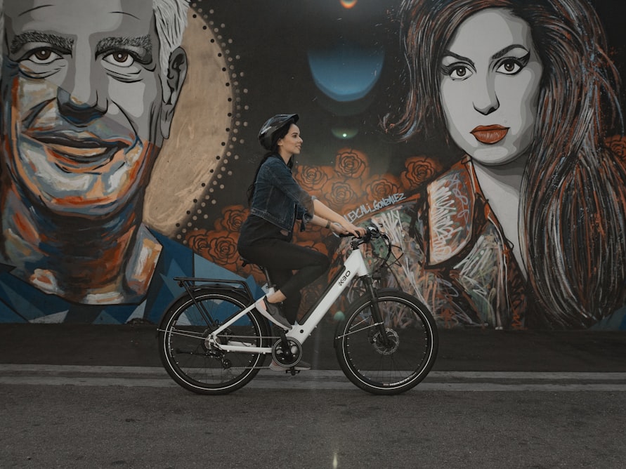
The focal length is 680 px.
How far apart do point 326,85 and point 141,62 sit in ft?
6.69

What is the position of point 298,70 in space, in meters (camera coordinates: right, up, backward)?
(-0.15, 1.81, -7.49)

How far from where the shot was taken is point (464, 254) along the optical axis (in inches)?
297

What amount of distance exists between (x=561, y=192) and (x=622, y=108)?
1152 mm

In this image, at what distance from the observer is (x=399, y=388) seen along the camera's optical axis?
4.81 metres

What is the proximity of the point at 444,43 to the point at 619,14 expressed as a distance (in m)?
1.96

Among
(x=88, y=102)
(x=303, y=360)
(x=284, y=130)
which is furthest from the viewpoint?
(x=88, y=102)

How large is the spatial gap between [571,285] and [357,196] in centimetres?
257

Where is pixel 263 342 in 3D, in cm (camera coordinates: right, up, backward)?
(-35, -76, -474)

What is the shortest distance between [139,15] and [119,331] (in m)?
3.41

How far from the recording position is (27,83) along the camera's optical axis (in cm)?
738

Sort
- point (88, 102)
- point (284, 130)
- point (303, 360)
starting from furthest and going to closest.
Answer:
point (88, 102) > point (303, 360) > point (284, 130)

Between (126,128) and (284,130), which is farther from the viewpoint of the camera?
(126,128)

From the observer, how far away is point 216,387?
4.75 m

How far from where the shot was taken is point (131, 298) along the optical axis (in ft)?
24.5

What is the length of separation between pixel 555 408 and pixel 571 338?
2.85 m

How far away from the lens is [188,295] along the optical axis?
474 centimetres

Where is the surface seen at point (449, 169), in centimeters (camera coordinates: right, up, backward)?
(151, 72, -756)

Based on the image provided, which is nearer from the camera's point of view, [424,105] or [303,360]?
[303,360]

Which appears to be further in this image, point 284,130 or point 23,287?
point 23,287

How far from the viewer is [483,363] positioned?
590cm

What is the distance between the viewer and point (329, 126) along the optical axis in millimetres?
7506

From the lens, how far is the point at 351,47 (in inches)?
294
